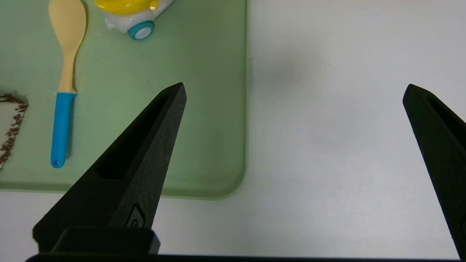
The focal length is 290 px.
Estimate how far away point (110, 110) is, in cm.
30.2
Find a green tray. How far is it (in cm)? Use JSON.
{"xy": [193, 52], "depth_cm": 29.6}
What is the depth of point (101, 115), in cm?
30.3
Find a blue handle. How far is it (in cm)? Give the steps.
Position in the image: (63, 107)
Endpoints: (55, 167), (66, 93)
Size in pixels = sqrt((66 - 55)^2 + (167 - 93)^2) = 75 px
Physical size: about 7.7 cm
Distance = focal length * physical size / size in pixels = 290 * 7.7 / 75 = 29.8 cm
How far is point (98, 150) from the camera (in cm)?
30.3
